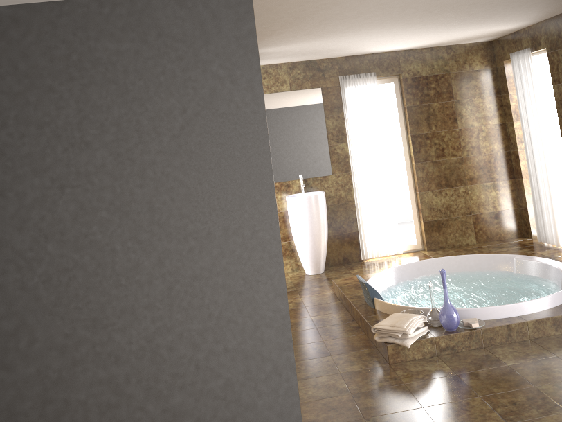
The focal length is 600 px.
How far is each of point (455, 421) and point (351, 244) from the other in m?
4.11

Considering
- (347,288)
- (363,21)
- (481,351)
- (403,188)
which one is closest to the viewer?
(481,351)

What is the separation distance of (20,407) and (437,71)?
5.83 meters

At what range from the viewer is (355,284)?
235 inches

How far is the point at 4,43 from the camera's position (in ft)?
10.7

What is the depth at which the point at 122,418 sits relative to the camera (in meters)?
3.53

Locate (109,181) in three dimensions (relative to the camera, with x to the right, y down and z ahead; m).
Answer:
(-0.96, -0.16, 3.39)

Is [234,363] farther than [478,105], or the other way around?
[478,105]

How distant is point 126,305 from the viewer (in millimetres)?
3471

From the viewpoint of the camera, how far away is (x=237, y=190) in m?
3.47

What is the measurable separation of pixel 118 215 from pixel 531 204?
567 cm

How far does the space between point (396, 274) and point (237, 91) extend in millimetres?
3216

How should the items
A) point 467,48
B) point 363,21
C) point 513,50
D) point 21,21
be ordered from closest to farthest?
point 21,21
point 363,21
point 513,50
point 467,48

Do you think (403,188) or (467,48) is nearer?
(467,48)

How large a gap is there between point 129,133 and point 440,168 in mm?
5020

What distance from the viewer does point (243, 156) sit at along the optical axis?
3451mm

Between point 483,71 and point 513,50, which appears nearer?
point 513,50

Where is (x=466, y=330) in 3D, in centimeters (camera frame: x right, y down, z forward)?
(127, 79, 435)

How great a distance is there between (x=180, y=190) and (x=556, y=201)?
18.1 ft

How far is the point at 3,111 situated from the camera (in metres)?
3.30

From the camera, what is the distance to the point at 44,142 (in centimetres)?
334

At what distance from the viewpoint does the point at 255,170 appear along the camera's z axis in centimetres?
347

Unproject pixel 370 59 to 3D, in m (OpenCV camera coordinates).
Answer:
(1.13, -1.87, 7.29)
